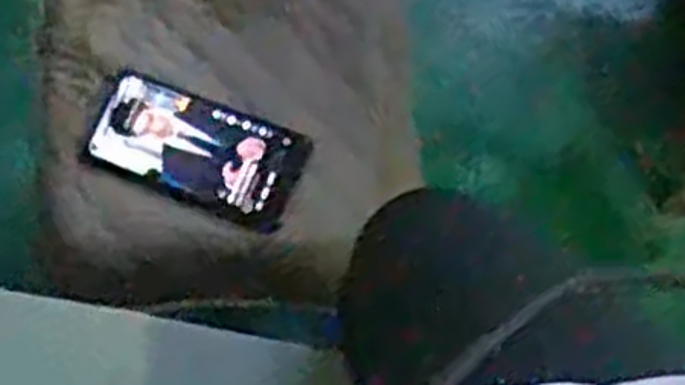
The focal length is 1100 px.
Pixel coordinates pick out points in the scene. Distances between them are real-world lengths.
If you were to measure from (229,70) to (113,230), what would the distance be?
15.9 cm

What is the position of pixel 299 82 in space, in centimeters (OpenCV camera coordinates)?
(-3.5, -8.7, 87.5)

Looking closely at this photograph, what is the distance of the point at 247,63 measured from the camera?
2.884 feet

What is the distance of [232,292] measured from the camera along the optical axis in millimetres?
822

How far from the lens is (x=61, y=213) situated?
82.3cm

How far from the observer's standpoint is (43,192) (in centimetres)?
82.4

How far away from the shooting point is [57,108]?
0.839m

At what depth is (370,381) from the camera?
2.344 feet

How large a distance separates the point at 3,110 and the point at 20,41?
58mm

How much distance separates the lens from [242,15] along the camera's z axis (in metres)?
0.891

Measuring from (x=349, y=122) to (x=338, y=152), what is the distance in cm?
2.6

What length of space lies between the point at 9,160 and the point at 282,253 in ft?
0.717

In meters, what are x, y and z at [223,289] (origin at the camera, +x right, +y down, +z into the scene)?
(-0.090, 0.073, 0.822)

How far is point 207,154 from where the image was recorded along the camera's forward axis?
83.9 cm

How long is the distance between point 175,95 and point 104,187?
0.303 ft

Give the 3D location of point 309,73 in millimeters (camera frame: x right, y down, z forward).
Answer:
(-26, -95, 879)

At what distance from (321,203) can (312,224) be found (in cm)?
1.9

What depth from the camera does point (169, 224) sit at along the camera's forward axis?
829mm
